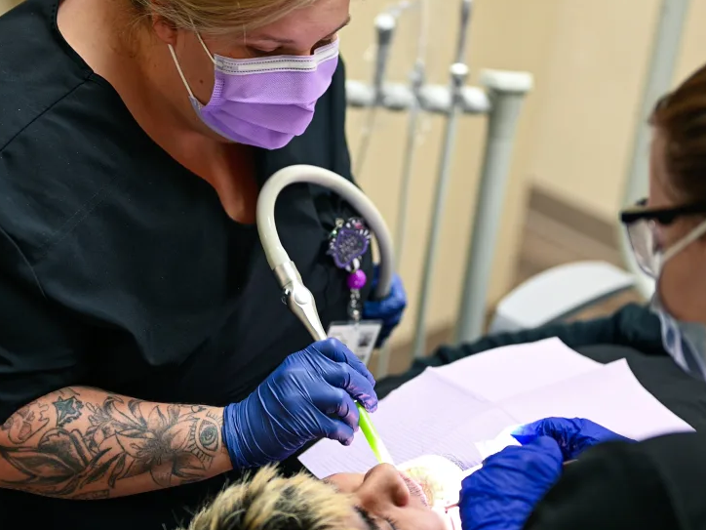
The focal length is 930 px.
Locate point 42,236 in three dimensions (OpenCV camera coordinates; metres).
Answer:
(-0.38, -0.03, 1.14)

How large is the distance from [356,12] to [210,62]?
1.09m

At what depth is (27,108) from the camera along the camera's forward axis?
3.86 feet

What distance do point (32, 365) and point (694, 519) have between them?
30.6 inches

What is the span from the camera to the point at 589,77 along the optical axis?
12.1 ft

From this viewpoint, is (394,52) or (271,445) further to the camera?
(394,52)

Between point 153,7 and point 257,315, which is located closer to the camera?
point 153,7

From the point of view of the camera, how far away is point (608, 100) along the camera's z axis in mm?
3655

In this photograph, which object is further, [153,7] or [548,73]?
[548,73]

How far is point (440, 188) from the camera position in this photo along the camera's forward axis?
197cm

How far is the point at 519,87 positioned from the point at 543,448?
0.94 metres

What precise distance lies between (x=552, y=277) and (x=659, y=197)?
1.13m

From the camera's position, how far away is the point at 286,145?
147 cm

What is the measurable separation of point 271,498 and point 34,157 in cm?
52

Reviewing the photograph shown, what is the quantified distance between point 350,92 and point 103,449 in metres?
0.89

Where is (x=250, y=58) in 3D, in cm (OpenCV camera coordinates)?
(-13, -27, 121)

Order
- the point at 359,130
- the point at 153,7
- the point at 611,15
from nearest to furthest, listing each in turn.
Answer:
the point at 153,7 → the point at 359,130 → the point at 611,15

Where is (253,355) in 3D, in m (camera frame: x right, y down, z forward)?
(-0.15, 0.14, 1.43)

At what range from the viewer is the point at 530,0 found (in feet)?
9.04

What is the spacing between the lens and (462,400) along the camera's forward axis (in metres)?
1.57

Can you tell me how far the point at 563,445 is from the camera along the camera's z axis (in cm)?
125

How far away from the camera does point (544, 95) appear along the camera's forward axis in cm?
338

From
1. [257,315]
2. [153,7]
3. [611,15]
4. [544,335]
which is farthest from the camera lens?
[611,15]
